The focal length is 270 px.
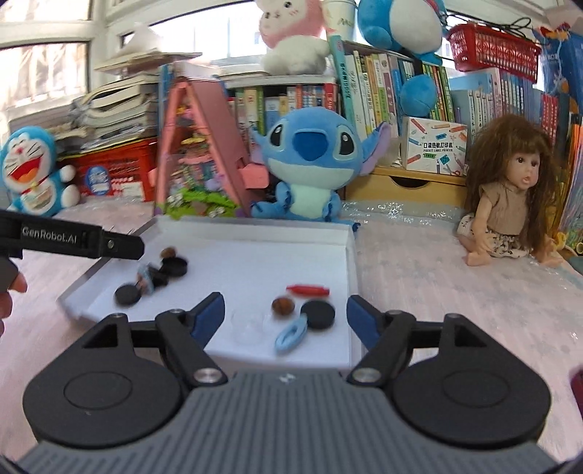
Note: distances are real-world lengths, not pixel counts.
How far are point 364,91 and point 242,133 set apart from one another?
0.25m

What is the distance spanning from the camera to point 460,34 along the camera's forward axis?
0.36 meters

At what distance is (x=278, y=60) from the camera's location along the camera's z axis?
17.86 inches

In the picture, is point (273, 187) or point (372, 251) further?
point (273, 187)

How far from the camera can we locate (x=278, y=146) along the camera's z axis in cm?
36.9

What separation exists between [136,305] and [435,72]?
2.017ft

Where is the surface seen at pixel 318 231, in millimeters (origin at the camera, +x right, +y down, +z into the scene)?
(42, -1, 375)

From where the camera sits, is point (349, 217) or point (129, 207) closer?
point (349, 217)

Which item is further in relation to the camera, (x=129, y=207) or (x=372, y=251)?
(x=129, y=207)

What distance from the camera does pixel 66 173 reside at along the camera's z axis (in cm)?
49.4

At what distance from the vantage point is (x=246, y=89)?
46.3 cm

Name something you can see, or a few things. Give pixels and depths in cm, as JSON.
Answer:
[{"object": "doll", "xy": [510, 197], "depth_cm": 32.0}, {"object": "light blue clip", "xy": [292, 335], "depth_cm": 22.6}, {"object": "black disc", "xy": [317, 314], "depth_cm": 24.5}]

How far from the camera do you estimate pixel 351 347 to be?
0.702 feet

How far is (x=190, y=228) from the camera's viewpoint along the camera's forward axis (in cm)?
39.6

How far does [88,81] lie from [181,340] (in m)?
0.99

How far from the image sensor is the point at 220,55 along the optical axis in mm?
685

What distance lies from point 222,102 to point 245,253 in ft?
0.84

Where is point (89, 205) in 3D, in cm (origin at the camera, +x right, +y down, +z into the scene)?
(-47.2, -6.4, 51.9)
